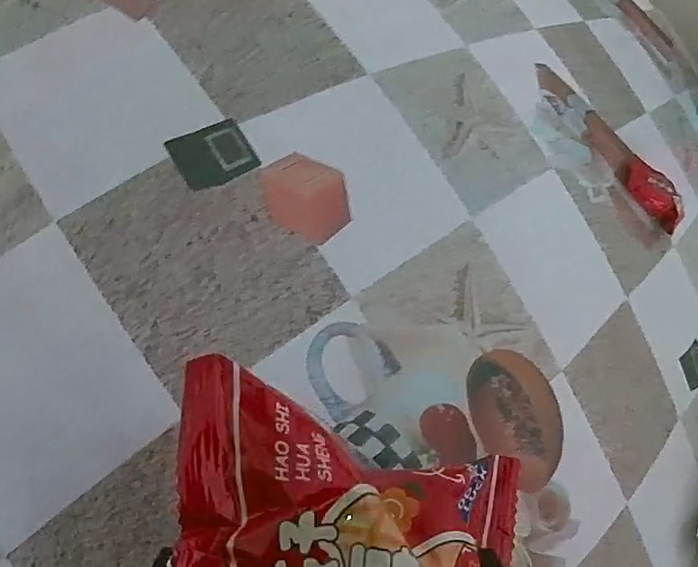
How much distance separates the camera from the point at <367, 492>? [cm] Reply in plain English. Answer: That's 8.8 centimetres.
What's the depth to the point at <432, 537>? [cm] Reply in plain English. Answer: It's 9.7 centimetres away.
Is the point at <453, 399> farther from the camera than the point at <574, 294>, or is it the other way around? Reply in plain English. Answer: The point at <574, 294> is the more distant one.
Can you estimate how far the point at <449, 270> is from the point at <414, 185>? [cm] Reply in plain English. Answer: They're about 3.3 centimetres apart.
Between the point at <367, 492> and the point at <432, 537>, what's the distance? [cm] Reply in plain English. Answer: roughly 2.1 centimetres
